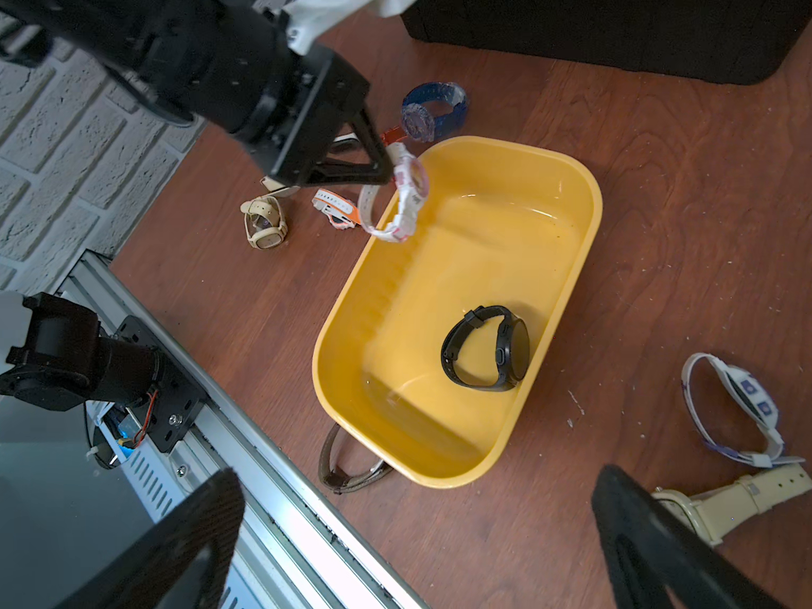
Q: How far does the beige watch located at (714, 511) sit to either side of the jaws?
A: It's 167 mm to the right.
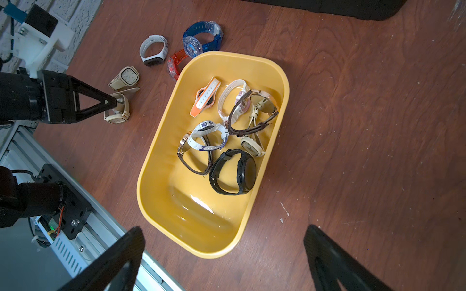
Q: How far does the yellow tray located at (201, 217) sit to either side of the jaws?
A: It's 41 mm to the left.
